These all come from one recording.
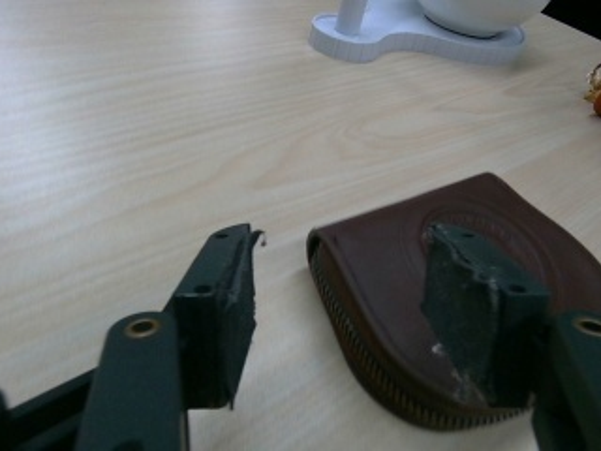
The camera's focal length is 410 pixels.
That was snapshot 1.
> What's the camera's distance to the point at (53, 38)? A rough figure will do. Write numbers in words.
Two hundred sixty millimetres.
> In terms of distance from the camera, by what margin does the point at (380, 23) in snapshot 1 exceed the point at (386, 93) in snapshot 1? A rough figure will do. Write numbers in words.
Fifty-eight millimetres.
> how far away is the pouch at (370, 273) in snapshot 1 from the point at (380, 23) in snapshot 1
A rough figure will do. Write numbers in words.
Two hundred eighty-six millimetres.
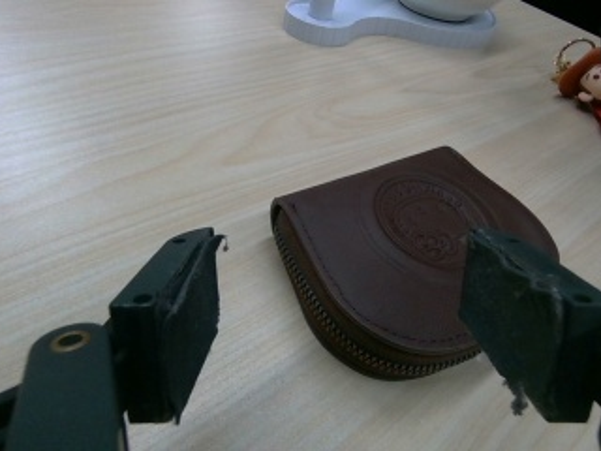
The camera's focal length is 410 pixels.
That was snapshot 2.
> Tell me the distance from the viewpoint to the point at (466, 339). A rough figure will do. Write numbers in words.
One hundred thirty millimetres.
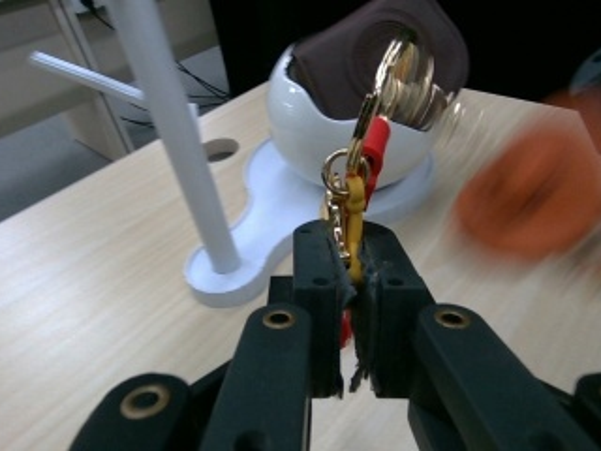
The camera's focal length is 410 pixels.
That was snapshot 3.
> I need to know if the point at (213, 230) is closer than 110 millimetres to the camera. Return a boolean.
False
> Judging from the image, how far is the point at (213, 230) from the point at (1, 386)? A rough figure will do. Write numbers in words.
One hundred fifty-nine millimetres.
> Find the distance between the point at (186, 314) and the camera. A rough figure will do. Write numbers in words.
Two hundred seventy-two millimetres.
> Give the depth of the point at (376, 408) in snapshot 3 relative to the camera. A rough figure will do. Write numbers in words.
Two hundred ten millimetres.
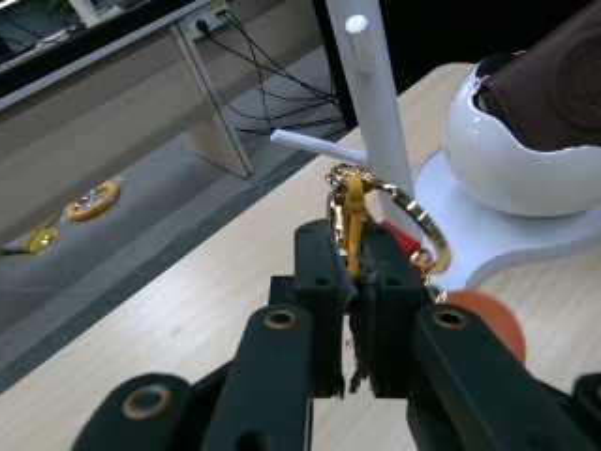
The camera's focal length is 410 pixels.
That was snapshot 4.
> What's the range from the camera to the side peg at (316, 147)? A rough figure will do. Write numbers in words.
Two hundred five millimetres.
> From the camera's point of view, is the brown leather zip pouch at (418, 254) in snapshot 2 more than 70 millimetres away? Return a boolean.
True
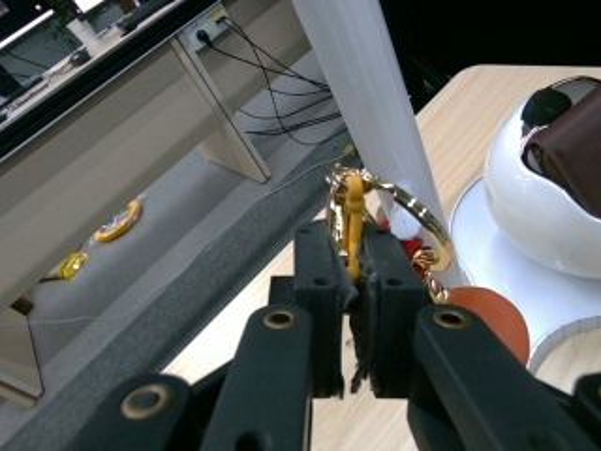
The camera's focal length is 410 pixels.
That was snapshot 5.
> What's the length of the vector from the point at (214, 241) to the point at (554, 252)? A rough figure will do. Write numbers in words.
One thousand five hundred fourteen millimetres.
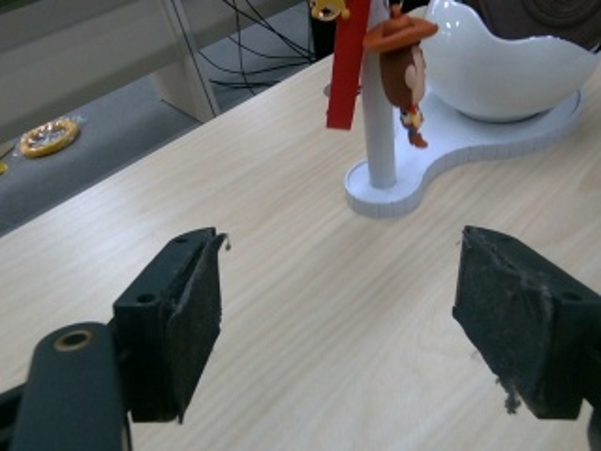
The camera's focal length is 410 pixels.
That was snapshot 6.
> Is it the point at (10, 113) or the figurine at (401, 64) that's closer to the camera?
The figurine at (401, 64).
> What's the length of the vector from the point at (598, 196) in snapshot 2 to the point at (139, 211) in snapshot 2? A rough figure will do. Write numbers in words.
Two hundred sixty-three millimetres.
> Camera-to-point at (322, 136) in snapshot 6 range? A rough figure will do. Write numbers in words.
Three hundred ninety-two millimetres.
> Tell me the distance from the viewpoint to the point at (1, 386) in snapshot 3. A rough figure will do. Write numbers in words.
Two hundred forty-nine millimetres.
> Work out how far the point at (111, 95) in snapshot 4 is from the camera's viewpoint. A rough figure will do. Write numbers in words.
One thousand three hundred seventy millimetres.
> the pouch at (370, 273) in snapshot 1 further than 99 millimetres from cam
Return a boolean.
True
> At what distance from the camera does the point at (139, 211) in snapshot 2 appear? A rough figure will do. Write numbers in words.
One hundred seventy-six millimetres.
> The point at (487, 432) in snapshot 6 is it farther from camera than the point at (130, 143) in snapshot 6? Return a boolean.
False
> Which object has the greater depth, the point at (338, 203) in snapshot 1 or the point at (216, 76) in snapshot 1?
The point at (216, 76) in snapshot 1.
